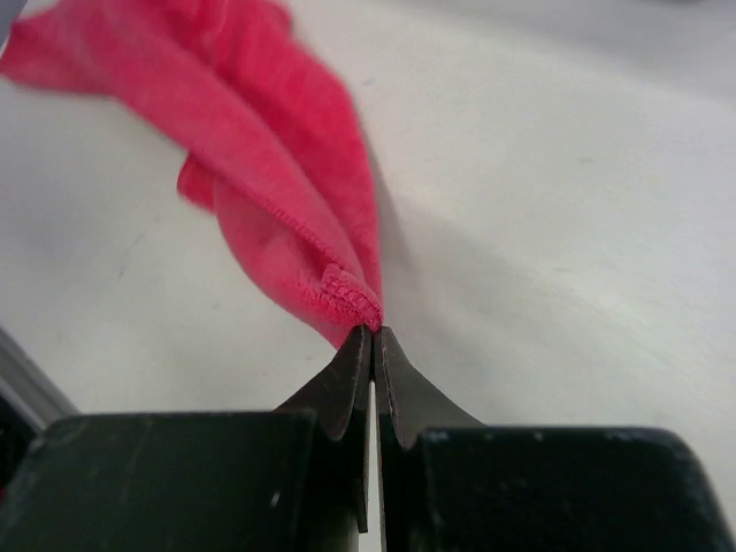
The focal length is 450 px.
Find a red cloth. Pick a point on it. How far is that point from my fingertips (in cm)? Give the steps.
Where the fingertips would meet: at (373, 337), depth ≈ 14.9 cm
Red cloth: at (215, 71), depth ≈ 33.2 cm
Ahead = object depth - fingertip depth = 33.2 - 14.9 = 18.3 cm
Right of the fingertips ≈ -11.8 cm
Down from the fingertips ≈ -17.5 cm
Straight-line distance = sqrt(ahead^2 + right^2 + down^2) = sqrt(18.3^2 + (-11.8)^2 + (-17.5)^2) = 27.9 cm
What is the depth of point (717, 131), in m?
0.254
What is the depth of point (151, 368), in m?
0.347
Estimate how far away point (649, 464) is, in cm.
3.2
